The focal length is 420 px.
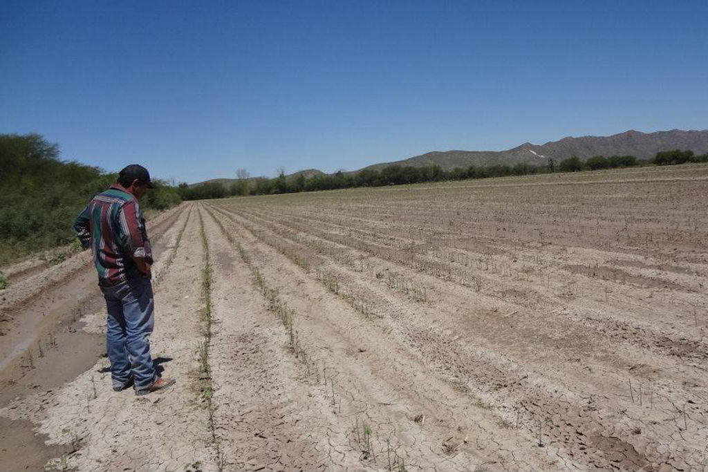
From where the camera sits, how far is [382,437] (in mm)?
3176

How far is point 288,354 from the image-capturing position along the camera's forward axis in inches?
192

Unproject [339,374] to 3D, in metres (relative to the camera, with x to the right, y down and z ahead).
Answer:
(-0.14, 1.40, 4.27)

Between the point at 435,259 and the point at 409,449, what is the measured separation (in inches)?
259

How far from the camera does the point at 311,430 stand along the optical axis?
3.34 m

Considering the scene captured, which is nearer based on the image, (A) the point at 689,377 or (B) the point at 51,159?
(A) the point at 689,377

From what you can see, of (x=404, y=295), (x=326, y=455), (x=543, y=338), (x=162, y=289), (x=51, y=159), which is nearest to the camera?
(x=326, y=455)

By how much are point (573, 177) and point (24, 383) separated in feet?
151

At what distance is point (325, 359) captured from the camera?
15.4 feet

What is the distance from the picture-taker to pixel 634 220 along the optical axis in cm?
1218

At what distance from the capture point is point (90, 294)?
910cm

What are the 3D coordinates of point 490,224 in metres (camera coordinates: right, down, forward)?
(4.66, -0.40, 14.40)

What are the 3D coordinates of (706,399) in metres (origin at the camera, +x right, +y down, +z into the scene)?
(2.79, 1.29, 3.34)

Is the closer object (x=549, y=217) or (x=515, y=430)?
(x=515, y=430)

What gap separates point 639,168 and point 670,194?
3606cm

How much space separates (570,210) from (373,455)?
15.8 meters

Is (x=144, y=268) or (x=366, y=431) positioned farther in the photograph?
(x=144, y=268)

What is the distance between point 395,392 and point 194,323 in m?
3.66

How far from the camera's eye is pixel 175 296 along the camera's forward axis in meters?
8.01

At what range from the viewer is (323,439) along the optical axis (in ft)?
10.5

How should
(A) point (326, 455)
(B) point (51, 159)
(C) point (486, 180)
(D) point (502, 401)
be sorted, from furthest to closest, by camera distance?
1. (C) point (486, 180)
2. (B) point (51, 159)
3. (D) point (502, 401)
4. (A) point (326, 455)

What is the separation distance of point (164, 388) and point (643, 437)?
4074mm

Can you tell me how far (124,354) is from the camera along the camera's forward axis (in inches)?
167
